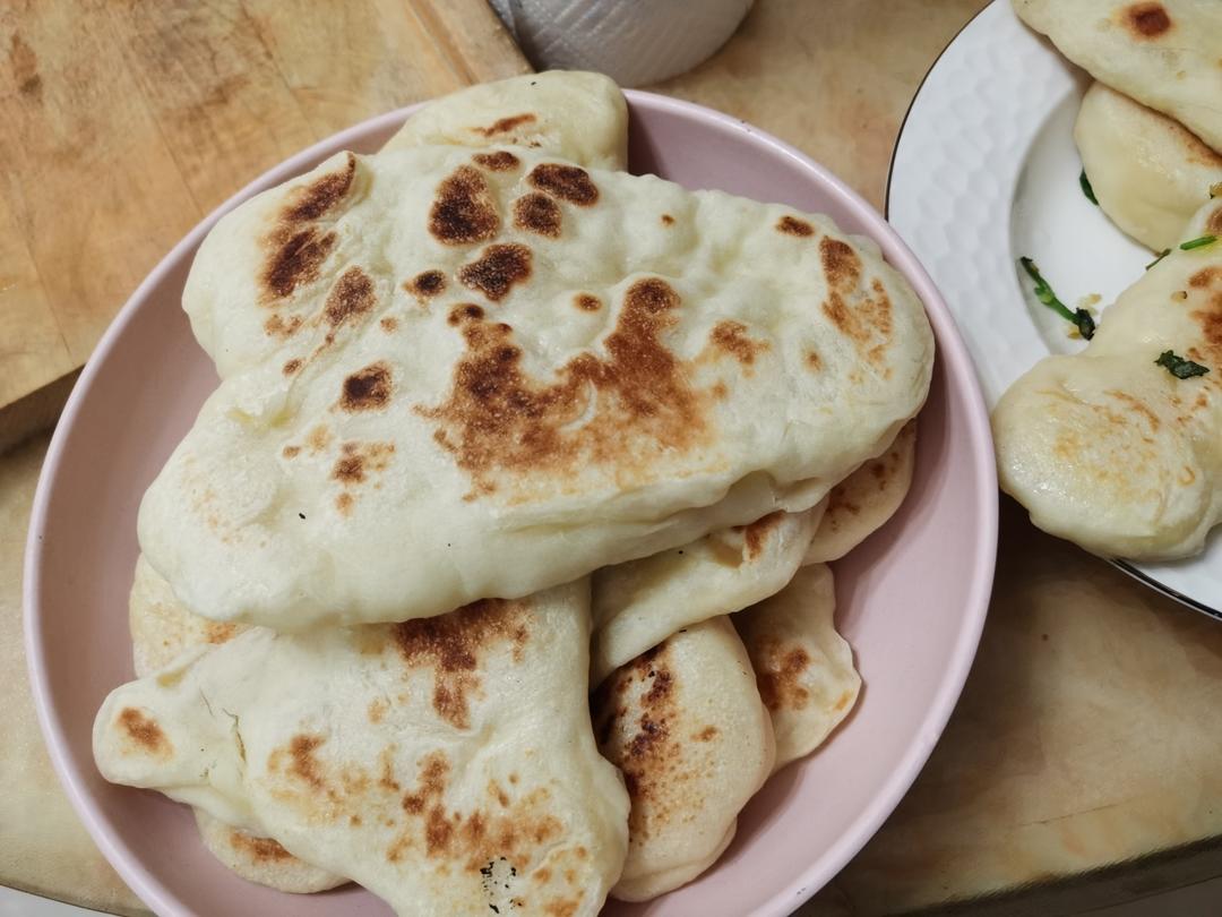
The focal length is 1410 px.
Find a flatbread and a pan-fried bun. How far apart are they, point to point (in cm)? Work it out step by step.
Flatbread: pixel (513, 385), depth: about 32.2 cm
Pan-fried bun: pixel (685, 752), depth: about 34.4 cm
Difference in the image plane: about 9.7 cm
Depth difference = 34.4 - 32.2 = 2.2 cm
Total distance = sqrt(difference in the image plane^2 + depth difference^2) = sqrt(9.7^2 + 2.2^2) = 9.9 cm
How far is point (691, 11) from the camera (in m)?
0.481
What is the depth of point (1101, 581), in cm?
43.2
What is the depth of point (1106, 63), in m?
0.450
